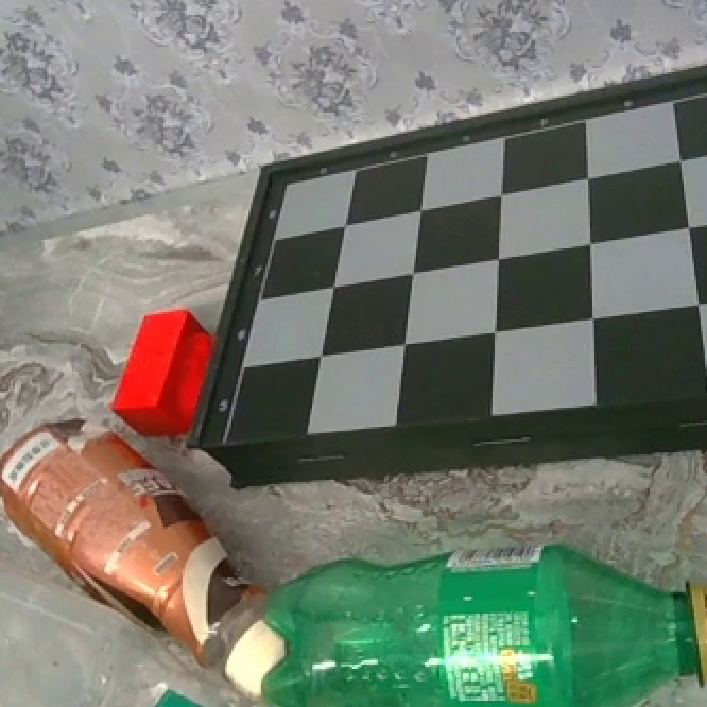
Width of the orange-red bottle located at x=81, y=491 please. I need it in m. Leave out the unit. 0.052
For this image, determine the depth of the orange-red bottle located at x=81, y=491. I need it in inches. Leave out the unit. 13.7
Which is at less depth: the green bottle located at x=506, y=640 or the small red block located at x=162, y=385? green bottle
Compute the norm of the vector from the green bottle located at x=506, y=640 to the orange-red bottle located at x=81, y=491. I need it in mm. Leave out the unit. 195
